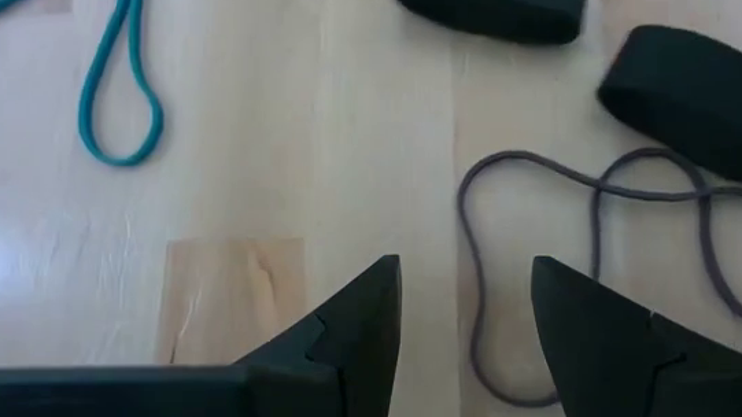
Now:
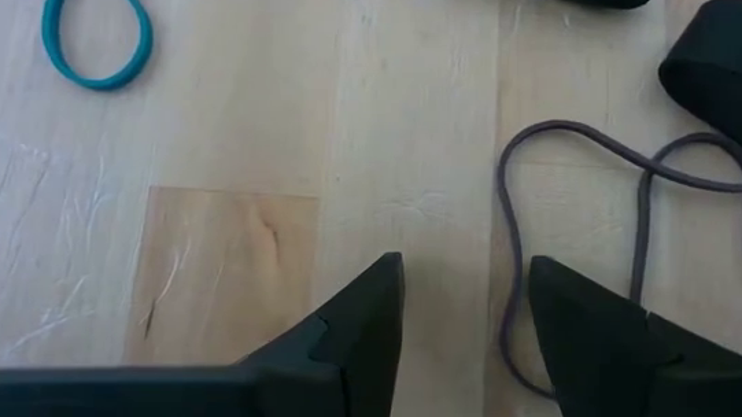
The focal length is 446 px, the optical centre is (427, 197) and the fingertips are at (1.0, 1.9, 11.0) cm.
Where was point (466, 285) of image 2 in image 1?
[436, 308]
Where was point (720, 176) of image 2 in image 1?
[669, 186]
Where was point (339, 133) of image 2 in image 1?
[318, 183]
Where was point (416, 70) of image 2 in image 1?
[381, 119]
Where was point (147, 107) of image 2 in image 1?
[163, 176]
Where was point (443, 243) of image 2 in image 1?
[414, 270]
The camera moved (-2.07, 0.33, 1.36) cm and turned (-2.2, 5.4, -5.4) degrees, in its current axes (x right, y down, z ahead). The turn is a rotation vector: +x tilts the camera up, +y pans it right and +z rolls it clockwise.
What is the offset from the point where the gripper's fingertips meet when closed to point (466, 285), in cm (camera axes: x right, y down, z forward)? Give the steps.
In image 1: (436, 308)
Lens distortion: small
With the camera's turn undone = (436, 308) rotated by (2.2, -5.4, 5.4) degrees = (384, 289)
Parallax in x = 384 − 466 = -82 px
Pixels from centre = 384 − 427 = -43 px
Depth = (focal length × move right − pixels from centre × move ahead) ÷ parallax = (446 × (-2.07) − (-43) × 1.36) ÷ (-82) = (-923.22 − (-58.48)) ÷ (-82) = -864.74 ÷ (-82) = 10.5 cm
Right of the camera = (x − centre x) × depth ÷ focal length = (466 − 427) × 10.5 ÷ 446 = 0.9 cm
Down from the camera = (y − centre y) × depth ÷ focal length = (285 − 197) × 10.5 ÷ 446 = 2.1 cm
From the fingertips = (right, down, depth) − fingertips = (0.9, 2.1, 10.5) − (1.0, 1.9, 11.0) = (-0.1, 0.2, -0.5) cm
Would the fingertips close on that exact spot? yes
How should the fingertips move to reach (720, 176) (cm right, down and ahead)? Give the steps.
In image 1: (669, 186)
Lens distortion: small
With the camera's turn undone = (669, 186) rotated by (2.2, -5.4, 5.4) degrees = (618, 190)
Parallax in x = 618 − 720 = -102 px
Pixels from centre = 618 − 427 = 191 px
Depth = (focal length × move right − pixels from centre × move ahead) ÷ parallax = (446 × (-2.07) − 191 × 1.36) ÷ (-102) = (-923.22 − 259.76) ÷ (-102) = -1182.98 ÷ (-102) = 11.6 cm
Right of the camera = (x − centre x) × depth ÷ focal length = (720 − 427) × 11.6 ÷ 446 = 7.6 cm
Down from the camera = (y − centre y) × depth ÷ focal length = (176 − 197) × 11.6 ÷ 446 = -0.5 cm
From the fingertips = (right, down, depth) − fingertips = (7.6, -0.5, 11.6) − (1.0, 1.9, 11.0) = (6.6, -2.4, 0.6) cm
Would the fingertips close on that exact spot? no
